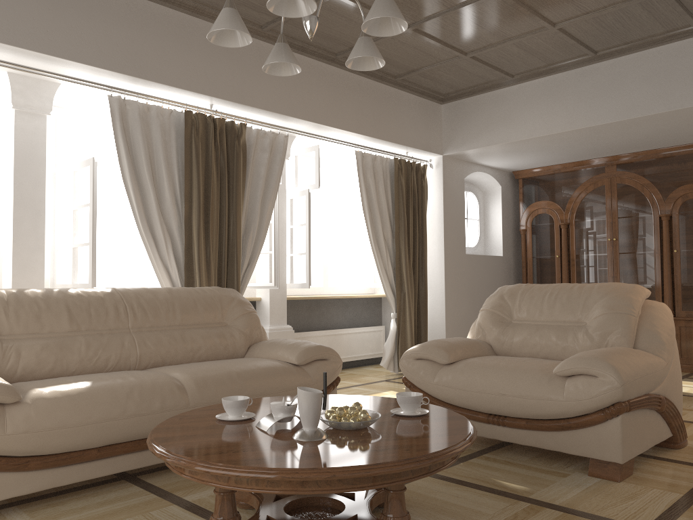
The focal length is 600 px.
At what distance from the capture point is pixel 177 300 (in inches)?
141

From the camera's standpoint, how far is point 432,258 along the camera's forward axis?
6551mm

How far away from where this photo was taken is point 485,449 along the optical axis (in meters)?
3.25

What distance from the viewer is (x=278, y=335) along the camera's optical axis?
5407mm

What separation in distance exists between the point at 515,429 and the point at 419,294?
3.26 meters

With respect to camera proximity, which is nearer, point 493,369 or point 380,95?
point 493,369

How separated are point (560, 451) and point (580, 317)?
30.0 inches

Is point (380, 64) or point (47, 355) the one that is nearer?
point (380, 64)

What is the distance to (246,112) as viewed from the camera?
4.84m

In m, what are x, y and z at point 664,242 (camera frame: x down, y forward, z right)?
(-0.19, 6.22, 3.29)

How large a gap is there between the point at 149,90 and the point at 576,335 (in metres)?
3.28

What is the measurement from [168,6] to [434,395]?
3170 mm

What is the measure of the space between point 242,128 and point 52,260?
1.76 meters

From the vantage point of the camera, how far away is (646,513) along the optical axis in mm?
2322

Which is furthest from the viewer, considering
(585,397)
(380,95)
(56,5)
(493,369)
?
(380,95)

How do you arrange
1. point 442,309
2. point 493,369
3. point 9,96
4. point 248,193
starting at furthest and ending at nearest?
point 442,309 > point 248,193 > point 9,96 > point 493,369

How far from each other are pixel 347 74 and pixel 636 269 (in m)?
3.70

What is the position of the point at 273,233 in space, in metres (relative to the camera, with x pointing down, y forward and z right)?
(-0.23, 5.25, -0.64)

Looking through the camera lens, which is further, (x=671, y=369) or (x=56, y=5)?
(x=56, y=5)

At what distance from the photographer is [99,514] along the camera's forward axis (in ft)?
7.75

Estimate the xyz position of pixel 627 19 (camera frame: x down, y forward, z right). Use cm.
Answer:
(-183, 456, 213)

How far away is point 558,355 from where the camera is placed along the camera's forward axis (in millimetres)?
3422

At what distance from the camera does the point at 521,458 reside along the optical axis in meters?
3.07
